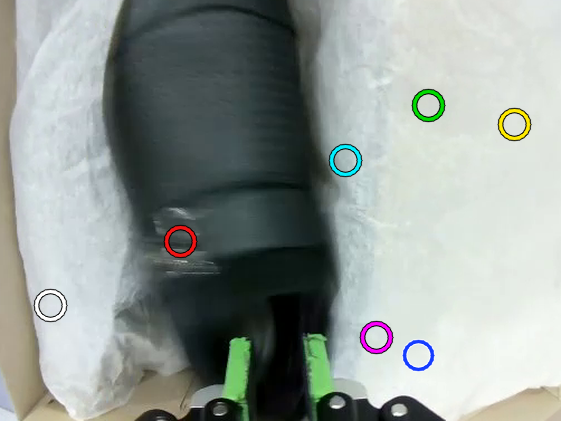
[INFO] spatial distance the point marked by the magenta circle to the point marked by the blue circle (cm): 3.4
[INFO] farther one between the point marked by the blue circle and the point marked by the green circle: point marked by the blue circle
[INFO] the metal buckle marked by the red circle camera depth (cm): 13.2
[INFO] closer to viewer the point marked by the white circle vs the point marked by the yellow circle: point marked by the yellow circle
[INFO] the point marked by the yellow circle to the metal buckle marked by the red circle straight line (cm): 15.9
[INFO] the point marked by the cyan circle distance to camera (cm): 14.7
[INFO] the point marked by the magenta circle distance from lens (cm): 15.8
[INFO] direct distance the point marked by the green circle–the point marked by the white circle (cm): 22.0
